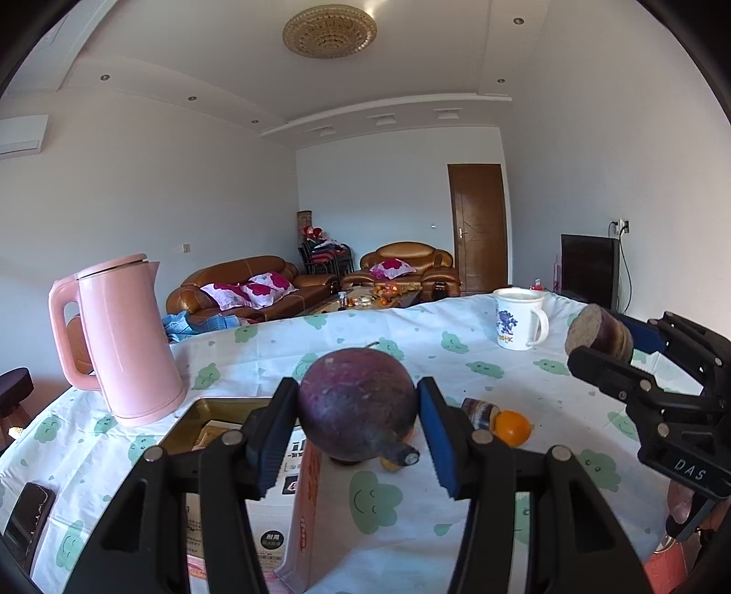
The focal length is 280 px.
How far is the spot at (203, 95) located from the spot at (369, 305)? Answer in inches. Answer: roughly 114.6 inches
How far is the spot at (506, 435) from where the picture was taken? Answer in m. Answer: It's roughly 0.219 meters from the lens.
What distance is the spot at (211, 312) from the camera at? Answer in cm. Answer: It's roughly 211.5 centimeters from the lens.
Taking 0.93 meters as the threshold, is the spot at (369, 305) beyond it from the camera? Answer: yes
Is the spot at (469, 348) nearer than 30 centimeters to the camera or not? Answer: no
